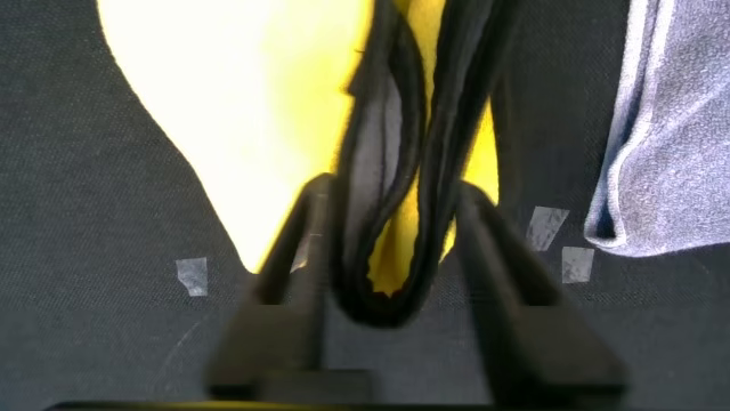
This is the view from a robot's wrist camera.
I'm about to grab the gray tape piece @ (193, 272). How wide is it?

0.7 inches

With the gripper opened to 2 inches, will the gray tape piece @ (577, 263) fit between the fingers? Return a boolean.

True

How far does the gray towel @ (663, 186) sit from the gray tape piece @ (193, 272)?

10.3 inches

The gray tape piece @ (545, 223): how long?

1.0 inches

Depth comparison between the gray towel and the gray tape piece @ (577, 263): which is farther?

The gray tape piece

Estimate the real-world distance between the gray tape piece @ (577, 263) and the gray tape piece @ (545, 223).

1.5 inches

